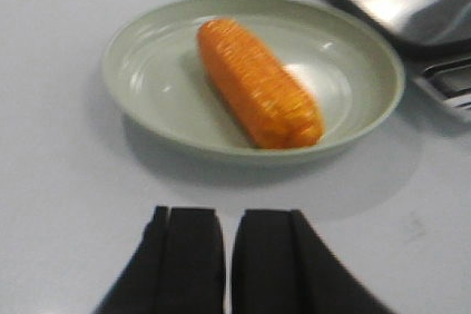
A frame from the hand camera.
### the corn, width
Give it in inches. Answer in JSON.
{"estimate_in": 1.6}

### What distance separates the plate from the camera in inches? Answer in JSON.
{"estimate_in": 16.3}

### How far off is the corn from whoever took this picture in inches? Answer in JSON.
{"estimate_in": 11.9}

